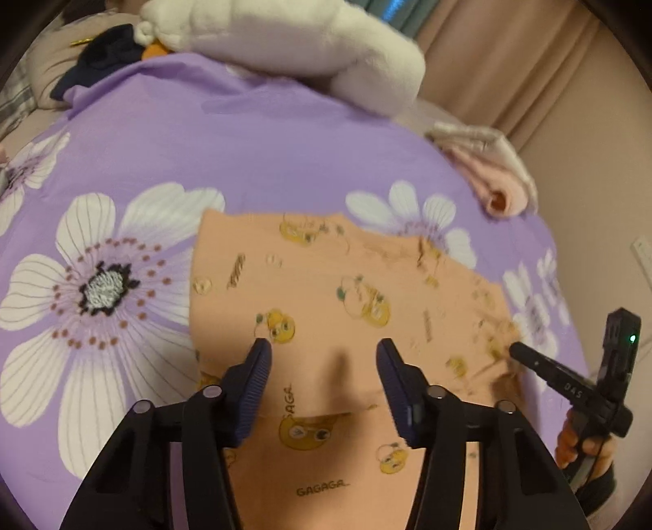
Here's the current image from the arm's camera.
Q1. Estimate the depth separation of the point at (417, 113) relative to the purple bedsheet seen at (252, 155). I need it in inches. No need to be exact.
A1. 14

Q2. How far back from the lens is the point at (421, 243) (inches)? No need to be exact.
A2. 11

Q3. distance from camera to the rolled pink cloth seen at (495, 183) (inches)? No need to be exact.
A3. 15

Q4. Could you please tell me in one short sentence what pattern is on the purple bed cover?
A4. It has large white flowers with dark centres.

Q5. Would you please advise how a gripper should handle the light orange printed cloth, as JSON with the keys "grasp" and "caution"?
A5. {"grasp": "Pinch a loose edge or fold gently between the jaws", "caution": "Avoid catching the bed cover underneath, and lift slowly"}

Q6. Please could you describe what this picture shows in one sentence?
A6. Two black gripper jaws reach over a light orange cloth with yellow cartoon prints on a purple floral bed, with a fluffy white plush item behind and a hand holding a black device at the right.

